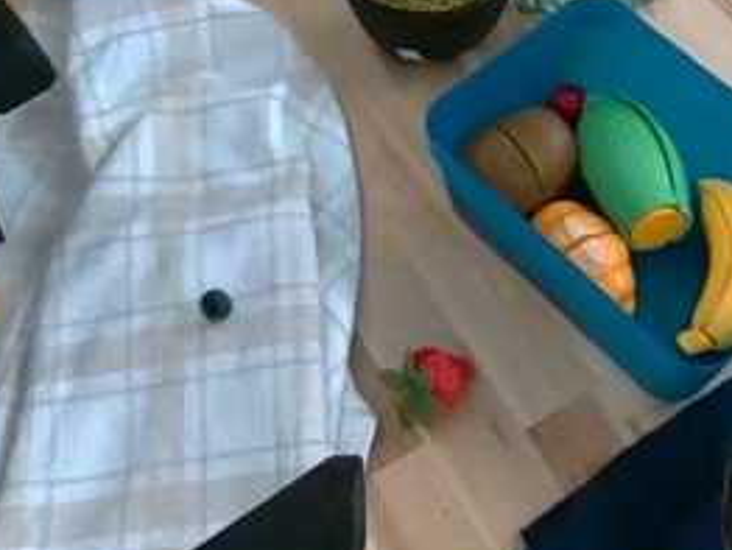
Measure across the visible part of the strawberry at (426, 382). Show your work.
True size ≈ 4.3 cm
Edges: (391, 400), (471, 360)
Size in the image = √((471 - 391)² + (400 - 360)²) = 89 px
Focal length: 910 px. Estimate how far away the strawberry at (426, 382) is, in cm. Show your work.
Distance from the camera = focal length · true size / size in the image = 910 · 4.3 / 89 = 44.0 cm
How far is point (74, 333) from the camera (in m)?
0.44
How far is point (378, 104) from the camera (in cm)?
52.0
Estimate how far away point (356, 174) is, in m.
0.49
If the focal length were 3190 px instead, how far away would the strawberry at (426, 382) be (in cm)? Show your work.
Distance from the camera = focal length · true size / size in the image = 3190 · 4.3 / 89 = 154.1 cm
